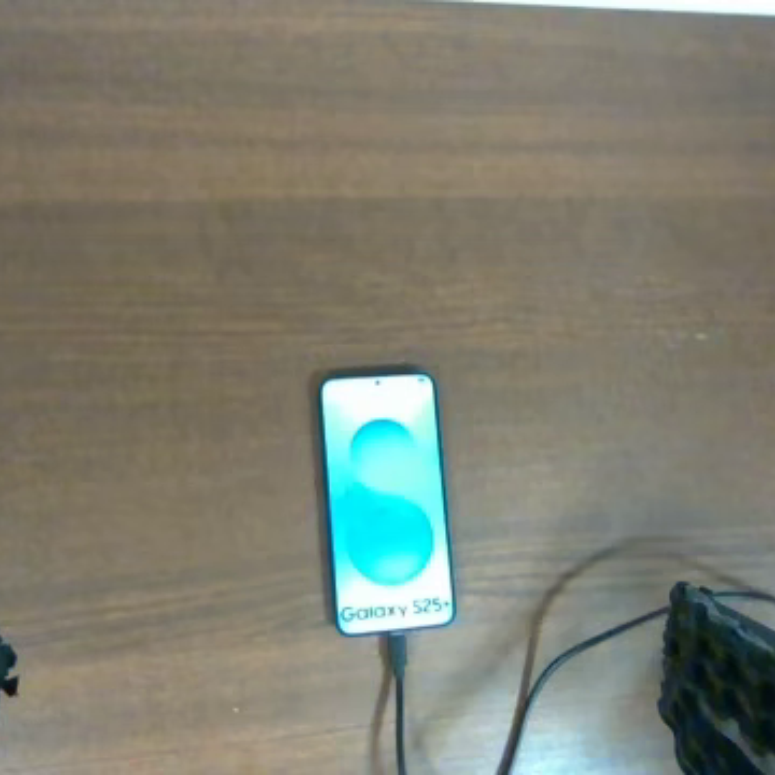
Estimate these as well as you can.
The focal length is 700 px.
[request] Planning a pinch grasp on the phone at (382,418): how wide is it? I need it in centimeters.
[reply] 7.4
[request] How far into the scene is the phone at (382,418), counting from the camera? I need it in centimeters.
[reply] 44.2
